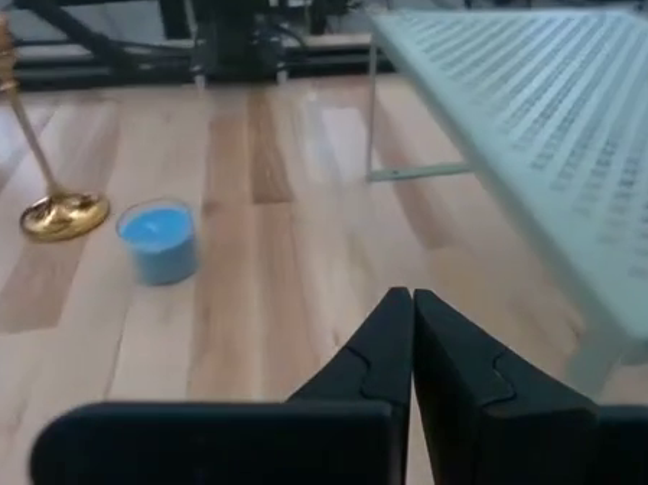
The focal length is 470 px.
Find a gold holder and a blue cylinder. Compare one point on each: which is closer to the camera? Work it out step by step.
Gold holder: pixel (49, 212), depth ≈ 37.8 cm
Blue cylinder: pixel (159, 240), depth ≈ 32.4 cm
Comparison: 32.4 < 37.8
Closer to the camera: blue cylinder
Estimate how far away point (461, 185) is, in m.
0.45
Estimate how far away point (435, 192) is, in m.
0.44
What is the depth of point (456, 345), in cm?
7.5
